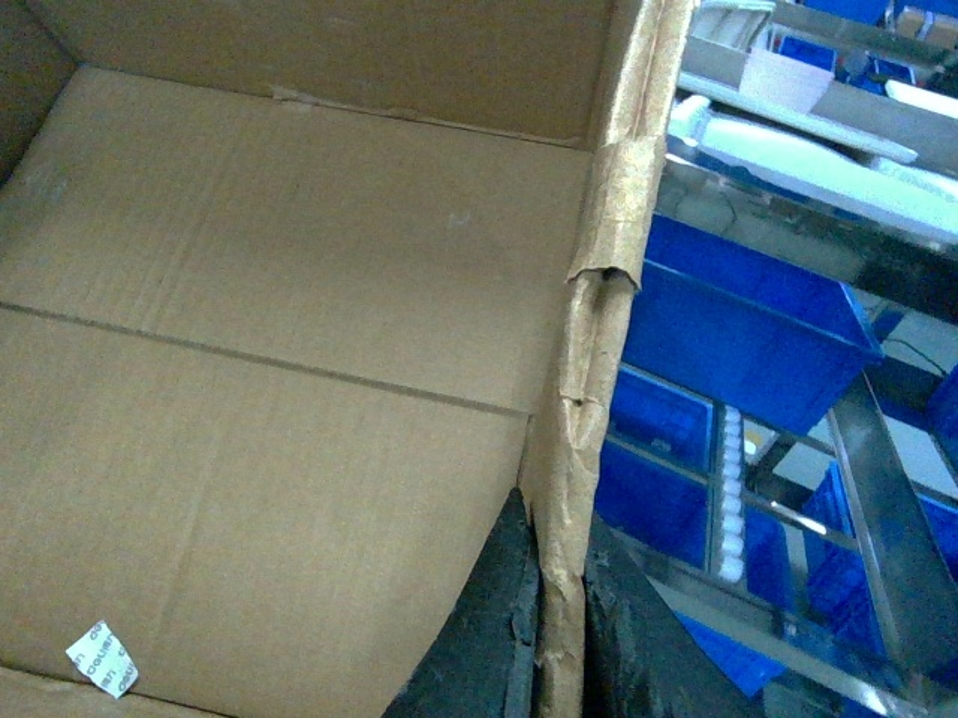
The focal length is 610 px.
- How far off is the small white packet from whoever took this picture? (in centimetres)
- From the viewpoint of this photo, the small white packet is 24.3 cm away.
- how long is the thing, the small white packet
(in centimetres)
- The span of the small white packet along its longest direction is 2.8 cm.
